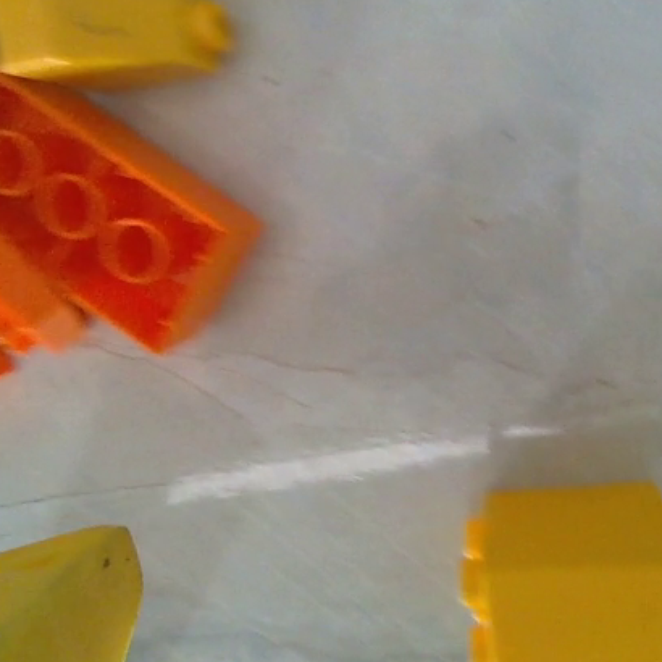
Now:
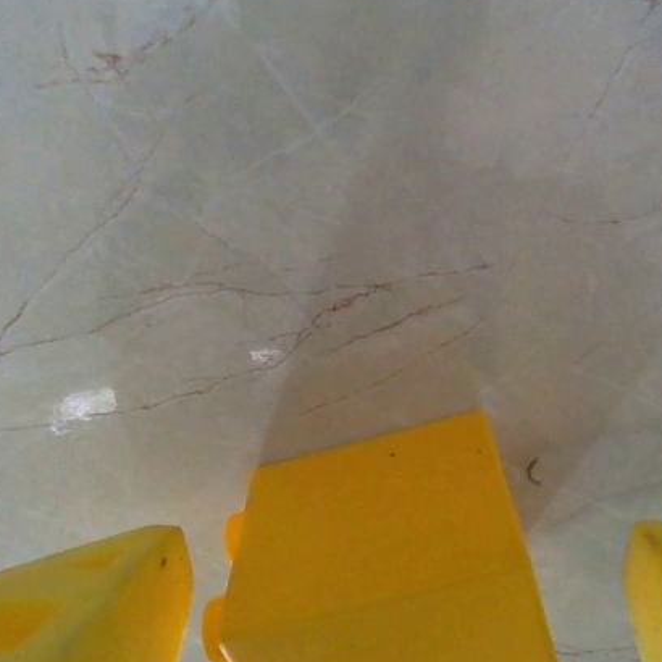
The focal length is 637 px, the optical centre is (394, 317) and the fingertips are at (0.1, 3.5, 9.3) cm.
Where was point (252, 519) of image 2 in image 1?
[495, 520]
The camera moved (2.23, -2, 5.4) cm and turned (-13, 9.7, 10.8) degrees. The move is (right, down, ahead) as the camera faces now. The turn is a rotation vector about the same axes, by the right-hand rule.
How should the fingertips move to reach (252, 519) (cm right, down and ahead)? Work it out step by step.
Same point in image 1: (495, 520)
Lens distortion: small
With the camera's turn undone = (495, 520) rotated by (13, -9.7, -10.8) degrees = (406, 357)
Disparity in y = 357 - 519 = -162 px
Pixels from centre = 357 - 317 = 40 px
Depth = (focal length * move down - pixels from centre * move ahead) / disparity = (637 * (-2) - 40 * 5.4) / (-162) = (-1274 - 216) / (-162) = -1490 / (-162) = 9.2 cm
Right of the camera = (x - centre x) * depth / focal length = (252 - 394) * 9.2 / 637 = -2.1 cm
Down from the camera = (y - centre y) * depth / focal length = (519 - 317) * 9.2 / 637 = 2.9 cm
From the fingertips = (right, down, depth) - fingertips = (-2.1, 2.9, 9.2) - (0.1, 3.5, 9.3) = (-2.2, -0.6, -0.1) cm
Would closing now pinch that exact spot? maybe
